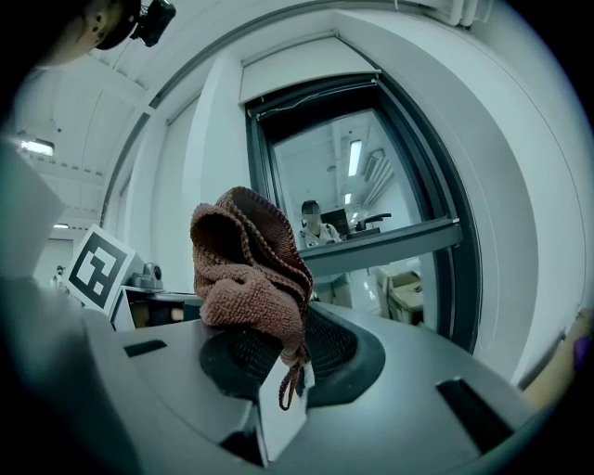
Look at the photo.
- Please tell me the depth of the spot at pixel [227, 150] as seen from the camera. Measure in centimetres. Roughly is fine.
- 41 centimeters
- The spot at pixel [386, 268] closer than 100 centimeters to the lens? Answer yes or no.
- no
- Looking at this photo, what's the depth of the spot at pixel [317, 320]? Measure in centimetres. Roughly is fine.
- 8 centimeters
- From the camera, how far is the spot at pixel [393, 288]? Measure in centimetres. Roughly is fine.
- 123 centimeters
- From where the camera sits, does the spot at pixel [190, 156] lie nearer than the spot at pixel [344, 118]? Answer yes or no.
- yes
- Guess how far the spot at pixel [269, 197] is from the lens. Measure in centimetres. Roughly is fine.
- 56 centimeters
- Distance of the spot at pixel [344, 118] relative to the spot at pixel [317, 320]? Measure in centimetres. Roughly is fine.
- 103 centimeters
